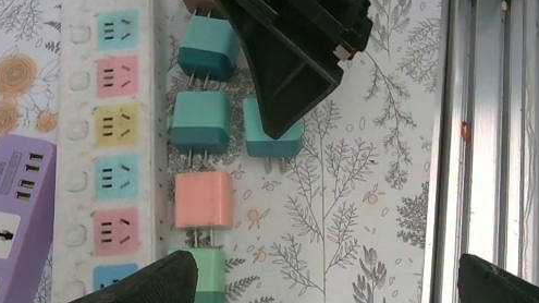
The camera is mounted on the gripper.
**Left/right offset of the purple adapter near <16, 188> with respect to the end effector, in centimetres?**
left 23.7 cm

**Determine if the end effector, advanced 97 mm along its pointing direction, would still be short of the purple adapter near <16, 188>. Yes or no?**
yes

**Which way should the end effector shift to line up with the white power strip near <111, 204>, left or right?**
left

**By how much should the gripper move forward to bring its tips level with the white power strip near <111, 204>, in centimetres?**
12.4 cm

